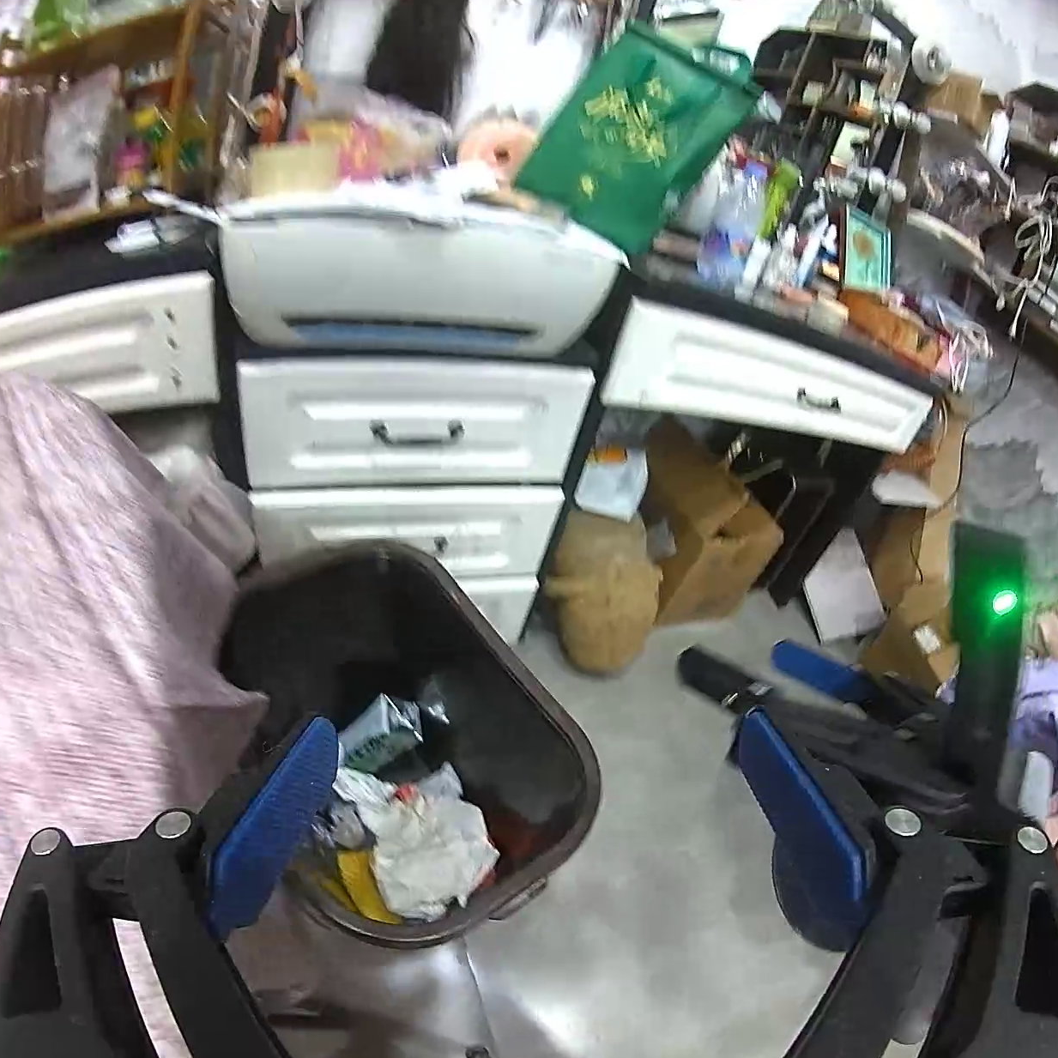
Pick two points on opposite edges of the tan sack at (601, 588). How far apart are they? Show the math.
Actual span ≈ 31.0 cm
Edge pixels: (593, 675), (609, 517)
Span in the image = √((609 - 593)² + (675 - 517)²) = 159 px
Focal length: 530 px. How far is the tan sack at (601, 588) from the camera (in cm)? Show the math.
Distance from the camera = focal length × actual span / span in the image = 530 × 31.0 / 159 = 103.3 cm
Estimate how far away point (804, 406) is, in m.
0.769
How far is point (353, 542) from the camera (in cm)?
43.0
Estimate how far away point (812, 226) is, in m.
0.794
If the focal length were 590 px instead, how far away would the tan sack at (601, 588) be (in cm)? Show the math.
Distance from the camera = focal length × actual span / span in the image = 590 × 31.0 / 159 = 115.0 cm
